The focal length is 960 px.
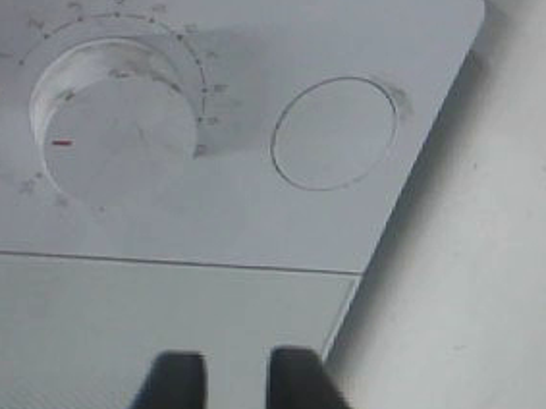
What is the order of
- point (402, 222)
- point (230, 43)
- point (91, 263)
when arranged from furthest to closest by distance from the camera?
point (402, 222) → point (91, 263) → point (230, 43)

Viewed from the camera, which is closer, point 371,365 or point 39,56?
point 39,56

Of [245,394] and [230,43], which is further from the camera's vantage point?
[245,394]

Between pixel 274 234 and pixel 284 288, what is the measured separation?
0.85 inches

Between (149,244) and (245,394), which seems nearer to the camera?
(149,244)

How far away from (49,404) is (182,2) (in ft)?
0.43

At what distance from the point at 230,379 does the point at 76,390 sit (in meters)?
0.05

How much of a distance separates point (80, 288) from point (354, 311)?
0.10 meters

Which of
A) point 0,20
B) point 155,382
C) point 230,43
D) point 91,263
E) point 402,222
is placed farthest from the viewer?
point 402,222

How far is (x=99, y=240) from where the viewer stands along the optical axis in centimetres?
25.3

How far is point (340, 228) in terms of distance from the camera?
278 mm

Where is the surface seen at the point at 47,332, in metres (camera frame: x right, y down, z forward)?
(-0.063, 0.035, 0.266)

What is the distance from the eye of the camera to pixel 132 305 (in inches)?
10.63

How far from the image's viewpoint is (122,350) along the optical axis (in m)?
0.28

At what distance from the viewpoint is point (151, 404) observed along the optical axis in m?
0.10

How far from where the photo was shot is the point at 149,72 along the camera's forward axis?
0.21m

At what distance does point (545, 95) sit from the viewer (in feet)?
0.83

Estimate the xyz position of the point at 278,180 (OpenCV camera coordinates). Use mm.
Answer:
(2, -7, 260)

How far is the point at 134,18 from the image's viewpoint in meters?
0.22

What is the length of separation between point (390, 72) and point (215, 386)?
0.11 m

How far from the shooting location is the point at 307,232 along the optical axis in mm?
274

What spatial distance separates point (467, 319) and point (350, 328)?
63 millimetres

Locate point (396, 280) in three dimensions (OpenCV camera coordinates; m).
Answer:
(0.039, 0.024, 0.306)
